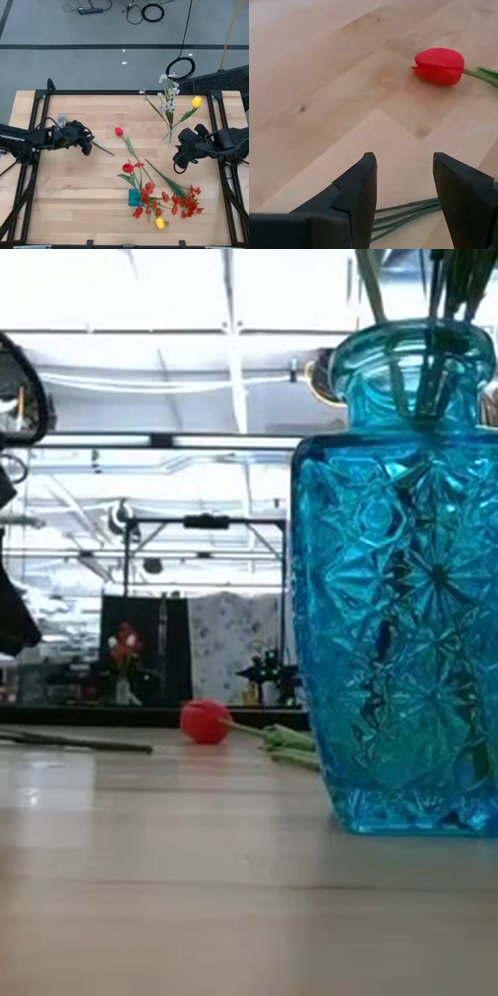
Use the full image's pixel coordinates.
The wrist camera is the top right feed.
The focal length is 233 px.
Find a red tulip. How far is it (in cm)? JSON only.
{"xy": [439, 66], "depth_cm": 20.4}
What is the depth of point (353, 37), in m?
0.241
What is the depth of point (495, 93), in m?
0.234
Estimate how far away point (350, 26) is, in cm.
24.8
